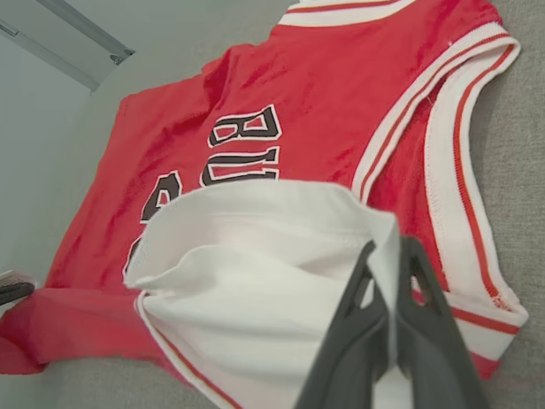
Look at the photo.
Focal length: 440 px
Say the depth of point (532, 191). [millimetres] About 155 mm
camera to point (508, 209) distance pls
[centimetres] About 15.9 cm
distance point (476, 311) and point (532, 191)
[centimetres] About 5.3 cm
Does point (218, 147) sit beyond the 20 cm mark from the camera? Yes
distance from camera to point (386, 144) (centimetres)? About 21.0 cm
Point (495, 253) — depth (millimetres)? About 155 mm
